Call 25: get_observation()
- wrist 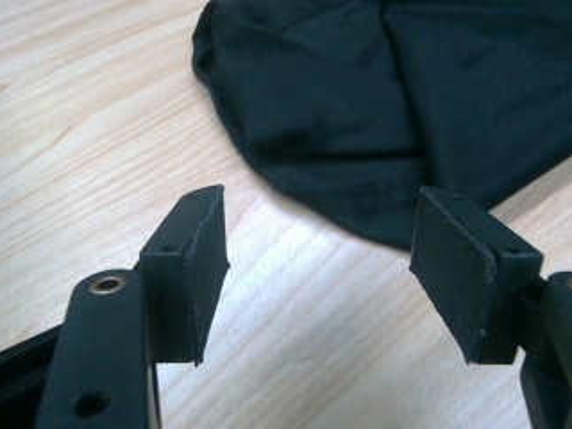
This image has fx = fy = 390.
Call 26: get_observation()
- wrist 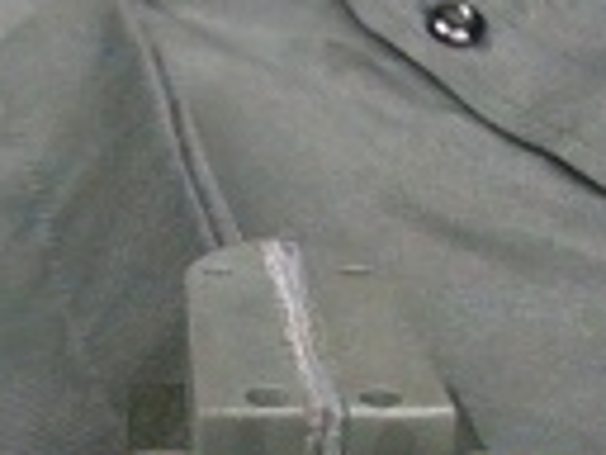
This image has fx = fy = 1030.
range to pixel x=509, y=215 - 0.180 m
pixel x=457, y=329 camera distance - 0.167 m
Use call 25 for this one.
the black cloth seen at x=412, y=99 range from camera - 0.179 m
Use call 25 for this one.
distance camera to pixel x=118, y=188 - 0.177 m
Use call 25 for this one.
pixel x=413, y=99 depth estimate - 0.178 m
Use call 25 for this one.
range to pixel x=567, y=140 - 0.166 m
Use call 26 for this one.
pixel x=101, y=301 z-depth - 0.165 m
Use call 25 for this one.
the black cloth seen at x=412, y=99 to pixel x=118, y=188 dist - 0.141 m
